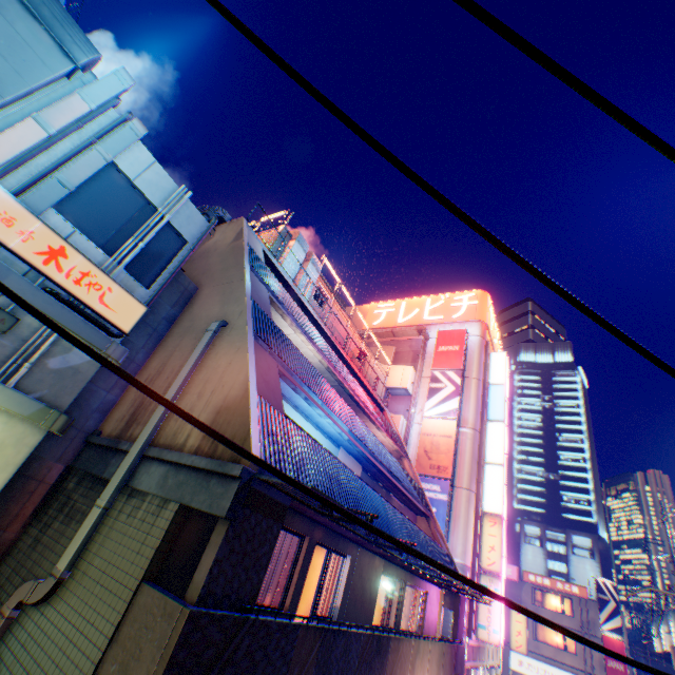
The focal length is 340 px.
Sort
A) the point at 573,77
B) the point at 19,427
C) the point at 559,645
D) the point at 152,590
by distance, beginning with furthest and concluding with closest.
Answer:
the point at 559,645
the point at 19,427
the point at 152,590
the point at 573,77

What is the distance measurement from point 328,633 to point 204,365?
6.35 meters

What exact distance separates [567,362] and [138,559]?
93.1 metres

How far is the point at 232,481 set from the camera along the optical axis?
5.42 m

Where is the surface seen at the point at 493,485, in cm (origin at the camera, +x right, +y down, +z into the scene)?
(1120, 1067, 2430)

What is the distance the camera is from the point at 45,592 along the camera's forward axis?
18.0 feet

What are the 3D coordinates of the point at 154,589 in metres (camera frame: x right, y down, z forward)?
(-2.68, 3.69, 4.95)

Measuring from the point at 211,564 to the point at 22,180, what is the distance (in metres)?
6.83

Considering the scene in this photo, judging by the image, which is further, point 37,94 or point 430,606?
point 430,606

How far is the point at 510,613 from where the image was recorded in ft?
96.7

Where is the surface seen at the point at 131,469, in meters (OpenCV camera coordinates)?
(-4.03, 2.59, 6.59)

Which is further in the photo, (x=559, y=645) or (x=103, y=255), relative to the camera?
(x=559, y=645)

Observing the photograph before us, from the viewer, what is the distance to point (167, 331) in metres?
10.2

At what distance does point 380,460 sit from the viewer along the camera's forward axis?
14.5m

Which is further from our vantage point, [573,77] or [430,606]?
[430,606]

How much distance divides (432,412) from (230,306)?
21.8 metres

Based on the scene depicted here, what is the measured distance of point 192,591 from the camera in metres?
4.83

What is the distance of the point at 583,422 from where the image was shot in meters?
69.8

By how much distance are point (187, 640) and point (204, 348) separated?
539 centimetres

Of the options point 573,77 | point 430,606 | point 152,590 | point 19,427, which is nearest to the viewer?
point 573,77

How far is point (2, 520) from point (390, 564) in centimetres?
1167

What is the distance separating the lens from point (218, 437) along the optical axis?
1750 mm

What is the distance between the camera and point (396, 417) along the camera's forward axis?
26.4 metres
